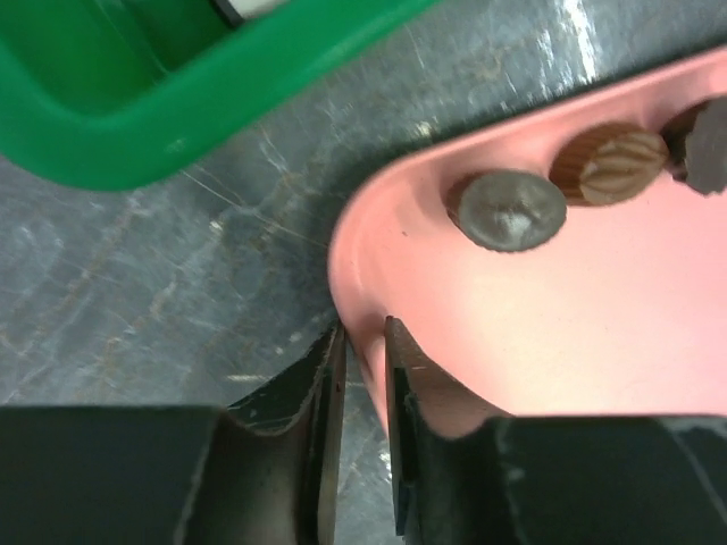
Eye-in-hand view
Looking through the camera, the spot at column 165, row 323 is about 0.140 meters away.
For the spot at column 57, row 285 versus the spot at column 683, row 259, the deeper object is the spot at column 683, row 259.
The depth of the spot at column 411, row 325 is 0.154 meters.
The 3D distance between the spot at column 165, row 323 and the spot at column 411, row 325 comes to 0.080 meters.
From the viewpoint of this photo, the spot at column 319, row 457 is 0.100 meters away.
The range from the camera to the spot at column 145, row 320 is 0.139 meters.
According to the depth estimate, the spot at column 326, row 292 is 0.147 meters from the camera.
